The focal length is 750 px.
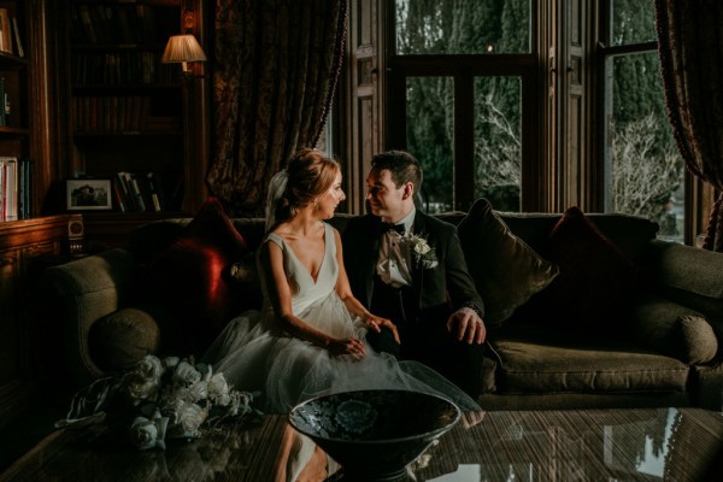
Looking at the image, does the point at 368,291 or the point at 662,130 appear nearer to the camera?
the point at 368,291

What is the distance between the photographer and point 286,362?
232cm

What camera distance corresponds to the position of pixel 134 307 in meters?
2.85

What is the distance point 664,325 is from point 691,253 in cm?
43

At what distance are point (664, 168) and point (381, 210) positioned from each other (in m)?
3.02

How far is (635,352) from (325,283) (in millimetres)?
1158

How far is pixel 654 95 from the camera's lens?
5219 millimetres

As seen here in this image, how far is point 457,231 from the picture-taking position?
317 centimetres

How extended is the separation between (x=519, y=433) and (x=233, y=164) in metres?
3.29

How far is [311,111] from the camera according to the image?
4715 millimetres

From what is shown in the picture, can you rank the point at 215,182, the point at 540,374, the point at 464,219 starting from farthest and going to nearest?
the point at 215,182, the point at 464,219, the point at 540,374

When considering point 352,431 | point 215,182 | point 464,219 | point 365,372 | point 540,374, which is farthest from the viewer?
point 215,182

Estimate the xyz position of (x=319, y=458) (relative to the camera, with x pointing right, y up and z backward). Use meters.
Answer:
(-0.09, -0.48, -1.65)

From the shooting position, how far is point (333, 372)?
7.23 ft

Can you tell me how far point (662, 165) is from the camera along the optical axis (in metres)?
5.21

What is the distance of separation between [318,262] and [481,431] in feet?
3.74

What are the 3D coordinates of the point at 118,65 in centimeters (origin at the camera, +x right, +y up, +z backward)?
(-154, 111, -472)

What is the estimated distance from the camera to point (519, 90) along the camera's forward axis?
18.2 ft

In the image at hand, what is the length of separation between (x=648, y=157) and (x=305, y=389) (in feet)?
12.9

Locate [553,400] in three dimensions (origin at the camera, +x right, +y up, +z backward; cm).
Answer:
(69, -57, -267)

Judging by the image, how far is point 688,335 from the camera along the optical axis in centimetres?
264

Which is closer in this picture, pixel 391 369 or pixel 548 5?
pixel 391 369

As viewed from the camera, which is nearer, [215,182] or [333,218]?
[333,218]
